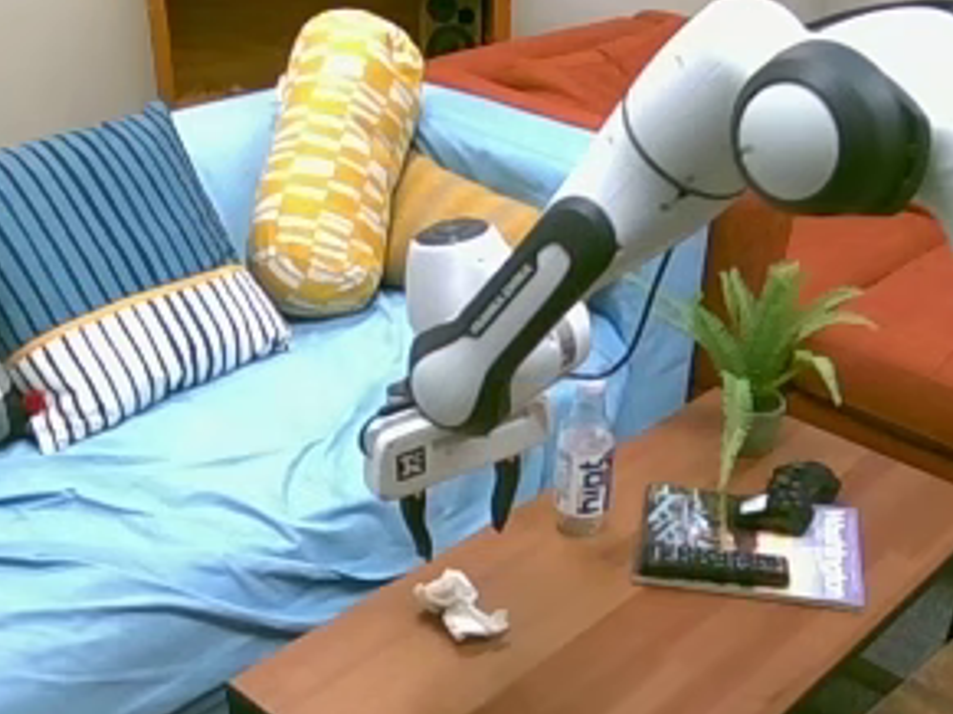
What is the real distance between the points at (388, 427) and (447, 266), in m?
0.172
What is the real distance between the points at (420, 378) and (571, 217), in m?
0.200
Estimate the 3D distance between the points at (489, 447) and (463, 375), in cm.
24.3
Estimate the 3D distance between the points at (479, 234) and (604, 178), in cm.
21.9
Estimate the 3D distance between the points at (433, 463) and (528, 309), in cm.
29.8
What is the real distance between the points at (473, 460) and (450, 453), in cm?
3.0
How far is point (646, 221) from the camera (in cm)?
93.5
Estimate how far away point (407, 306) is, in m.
1.170
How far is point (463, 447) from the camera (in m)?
1.267
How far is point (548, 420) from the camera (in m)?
1.304
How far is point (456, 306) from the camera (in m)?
1.147
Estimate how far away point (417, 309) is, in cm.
115.9
